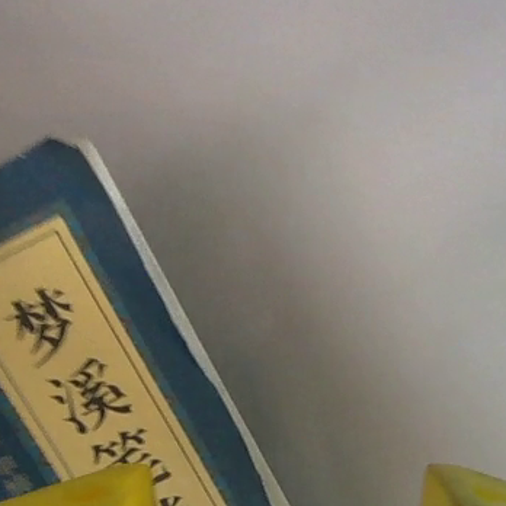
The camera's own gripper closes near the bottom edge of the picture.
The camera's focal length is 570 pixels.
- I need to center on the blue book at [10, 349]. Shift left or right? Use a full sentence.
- Compared with the jaws, the blue book at [10, 349] is off to the left.
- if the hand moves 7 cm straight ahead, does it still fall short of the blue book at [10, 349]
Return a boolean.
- False
